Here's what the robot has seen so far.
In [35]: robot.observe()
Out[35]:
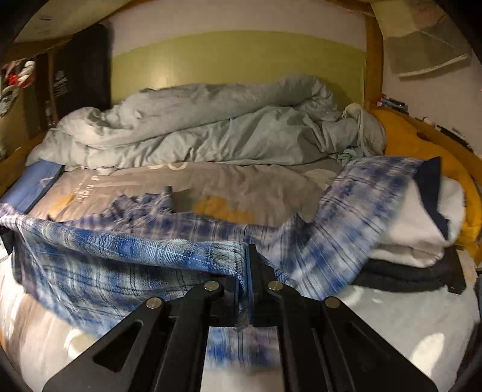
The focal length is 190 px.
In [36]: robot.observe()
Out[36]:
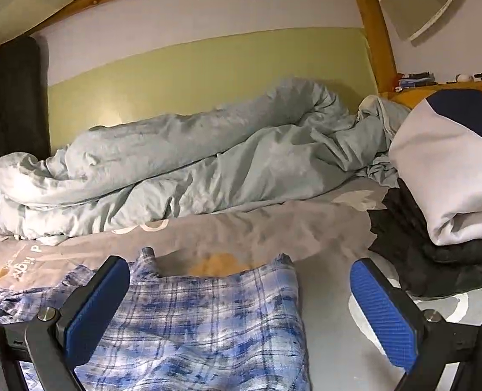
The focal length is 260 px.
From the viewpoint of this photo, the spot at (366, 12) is 89 cm away.
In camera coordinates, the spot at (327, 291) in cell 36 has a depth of 29 cm.
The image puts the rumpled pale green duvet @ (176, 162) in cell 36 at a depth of 63 cm.
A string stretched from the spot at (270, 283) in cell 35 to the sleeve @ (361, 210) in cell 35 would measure 22 cm.
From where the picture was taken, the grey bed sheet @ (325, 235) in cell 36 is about 42 cm away.
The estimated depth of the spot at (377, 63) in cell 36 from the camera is 96 cm.
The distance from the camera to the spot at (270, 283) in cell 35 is 8 cm.
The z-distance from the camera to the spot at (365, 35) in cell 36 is 94 cm.
